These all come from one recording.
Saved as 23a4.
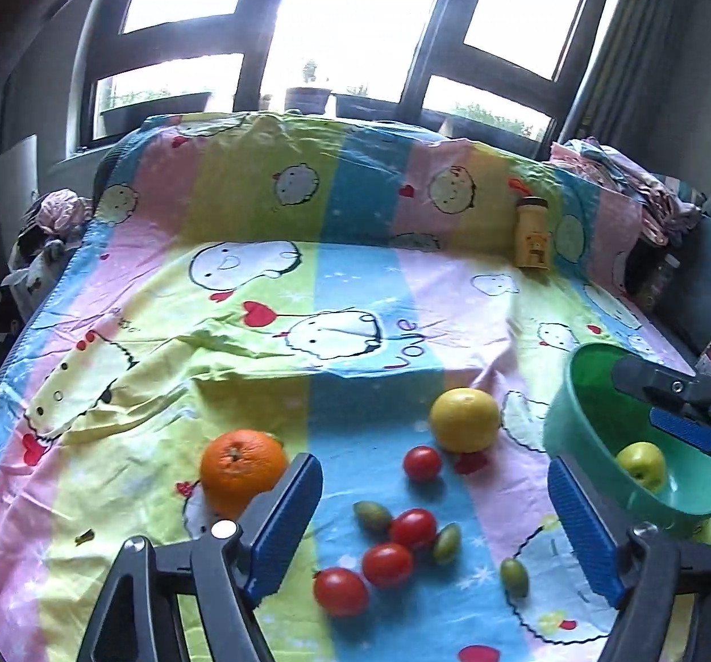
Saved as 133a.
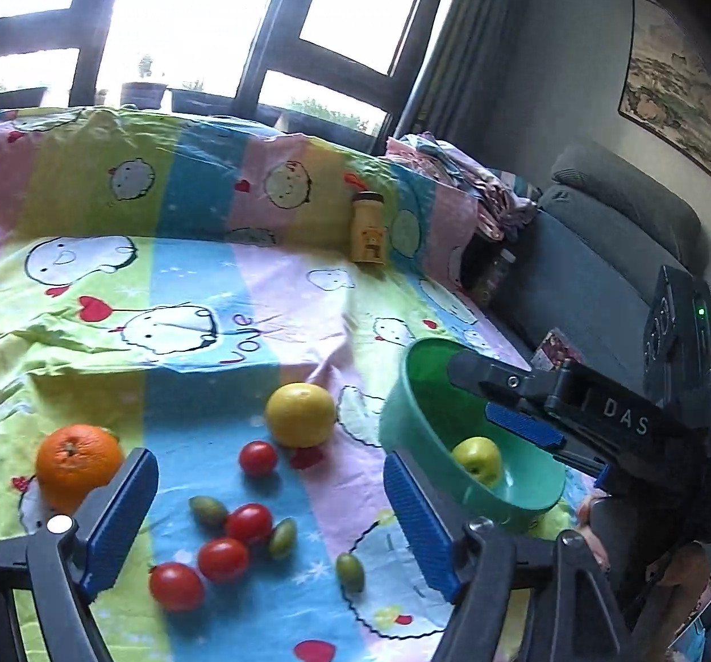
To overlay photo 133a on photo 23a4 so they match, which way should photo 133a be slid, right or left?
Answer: right
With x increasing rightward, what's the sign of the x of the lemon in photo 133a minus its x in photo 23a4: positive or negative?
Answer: negative
